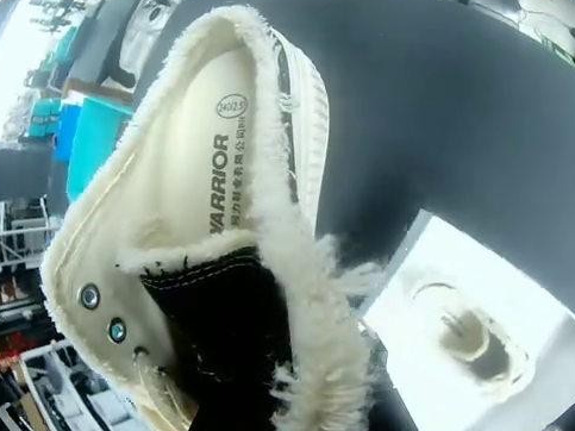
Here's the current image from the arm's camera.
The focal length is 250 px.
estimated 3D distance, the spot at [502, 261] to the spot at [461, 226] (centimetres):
8.2
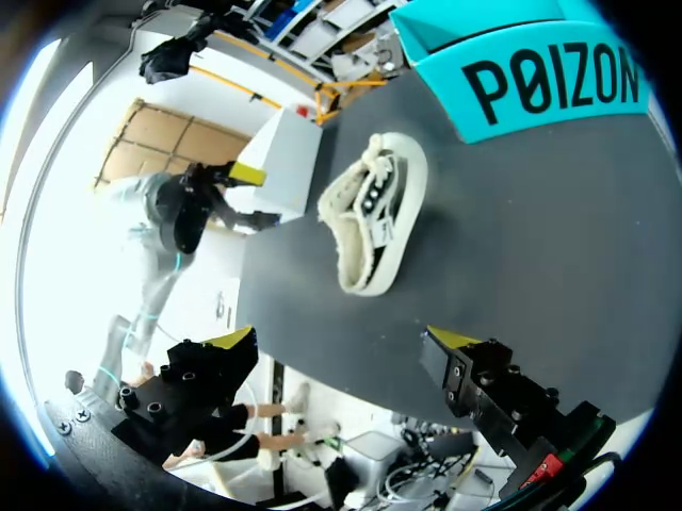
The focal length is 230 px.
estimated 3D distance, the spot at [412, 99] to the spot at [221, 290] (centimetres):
159.8
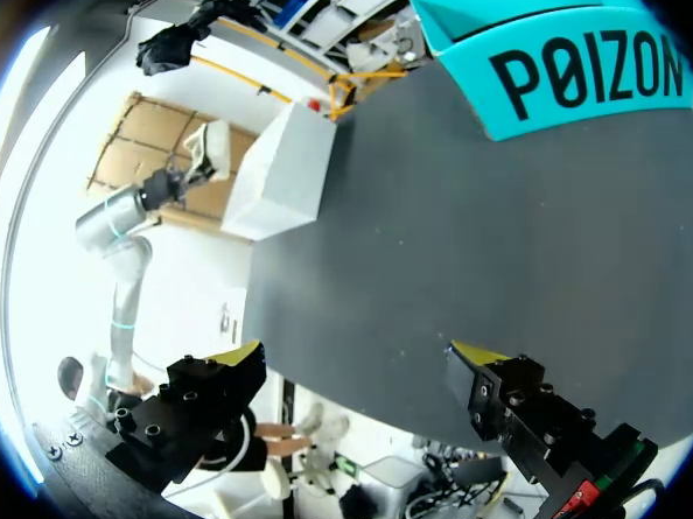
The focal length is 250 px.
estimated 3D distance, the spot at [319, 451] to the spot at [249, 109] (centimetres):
268.5
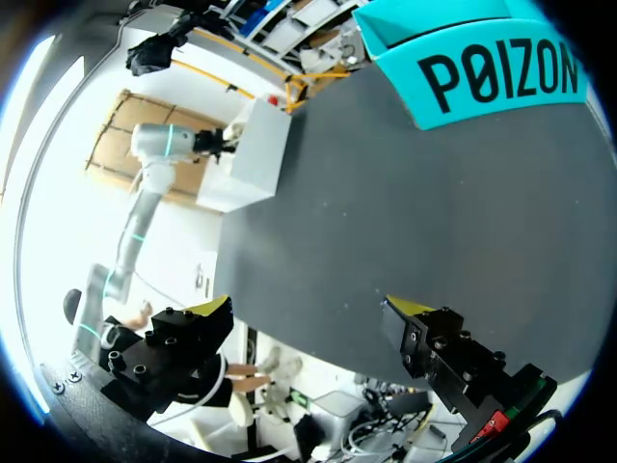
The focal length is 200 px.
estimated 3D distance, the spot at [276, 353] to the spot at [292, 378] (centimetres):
26.4
